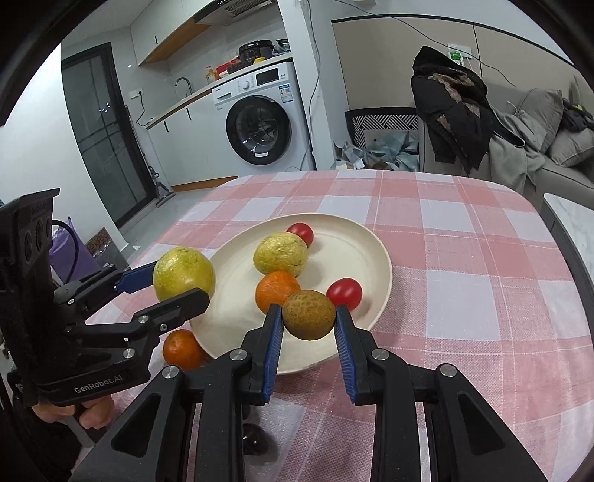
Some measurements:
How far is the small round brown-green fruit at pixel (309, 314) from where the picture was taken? Its depth is about 4.3 inches.
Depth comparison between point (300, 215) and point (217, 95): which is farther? Point (217, 95).
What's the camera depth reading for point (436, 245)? Roughly 9.0 inches.
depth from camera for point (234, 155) The depth is 64.0 inches.
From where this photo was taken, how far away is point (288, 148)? About 51.2 inches from the camera.
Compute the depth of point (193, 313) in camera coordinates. It's 5.3 inches away.
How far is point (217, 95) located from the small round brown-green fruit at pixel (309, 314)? It's about 66.0 inches.
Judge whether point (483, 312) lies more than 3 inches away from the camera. yes
